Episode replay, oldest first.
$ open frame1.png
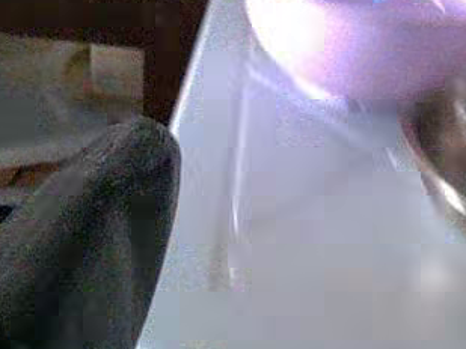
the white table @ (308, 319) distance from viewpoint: 0.20 meters
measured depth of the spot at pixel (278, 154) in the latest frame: 0.27 meters
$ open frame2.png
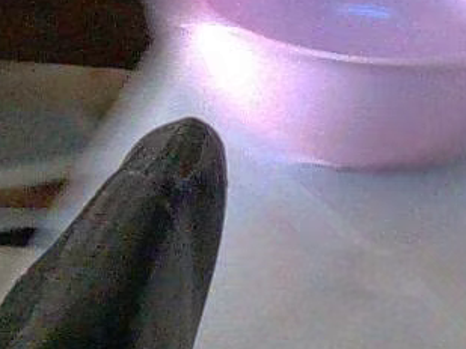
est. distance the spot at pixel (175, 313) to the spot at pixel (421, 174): 0.17 meters
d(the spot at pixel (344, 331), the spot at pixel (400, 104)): 0.07 meters
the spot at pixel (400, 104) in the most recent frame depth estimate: 0.18 meters
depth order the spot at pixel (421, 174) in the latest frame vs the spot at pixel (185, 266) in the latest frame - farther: the spot at pixel (421, 174) in the latest frame
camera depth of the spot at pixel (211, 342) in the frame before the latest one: 0.19 meters
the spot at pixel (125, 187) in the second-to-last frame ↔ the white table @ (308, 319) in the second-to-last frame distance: 0.13 meters
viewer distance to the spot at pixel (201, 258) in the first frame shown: 0.22 meters
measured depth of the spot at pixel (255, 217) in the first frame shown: 0.24 meters
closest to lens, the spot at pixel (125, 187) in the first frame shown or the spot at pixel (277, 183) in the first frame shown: the spot at pixel (125, 187) in the first frame shown
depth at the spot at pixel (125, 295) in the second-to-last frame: 0.08 meters
